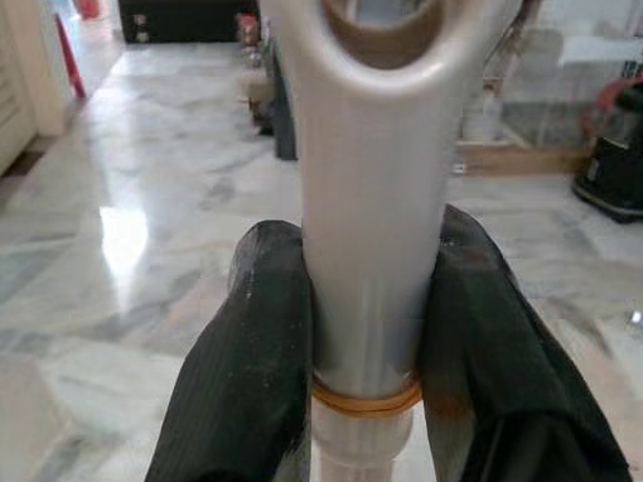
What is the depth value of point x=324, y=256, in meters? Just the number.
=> 0.074
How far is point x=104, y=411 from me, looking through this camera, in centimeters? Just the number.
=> 104.3
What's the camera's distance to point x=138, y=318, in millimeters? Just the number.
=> 1264
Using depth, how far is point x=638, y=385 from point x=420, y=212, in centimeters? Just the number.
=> 131.4
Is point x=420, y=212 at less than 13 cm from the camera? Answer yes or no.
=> Yes.
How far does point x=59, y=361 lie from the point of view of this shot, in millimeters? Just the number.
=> 1145
